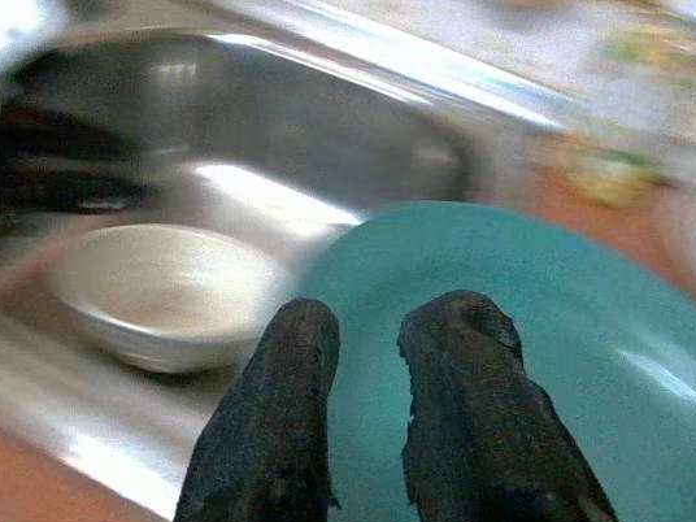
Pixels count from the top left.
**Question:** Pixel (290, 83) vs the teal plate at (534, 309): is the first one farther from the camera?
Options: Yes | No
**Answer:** Yes

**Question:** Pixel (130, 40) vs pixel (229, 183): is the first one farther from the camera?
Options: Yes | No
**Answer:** No

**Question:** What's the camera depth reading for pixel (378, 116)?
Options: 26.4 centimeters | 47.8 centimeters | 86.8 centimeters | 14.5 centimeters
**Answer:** 47.8 centimeters

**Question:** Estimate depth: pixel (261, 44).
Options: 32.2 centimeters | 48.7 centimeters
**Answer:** 48.7 centimeters

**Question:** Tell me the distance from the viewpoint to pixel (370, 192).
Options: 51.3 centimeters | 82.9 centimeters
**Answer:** 51.3 centimeters

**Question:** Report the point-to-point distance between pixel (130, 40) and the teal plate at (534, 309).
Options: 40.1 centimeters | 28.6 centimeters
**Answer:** 40.1 centimeters

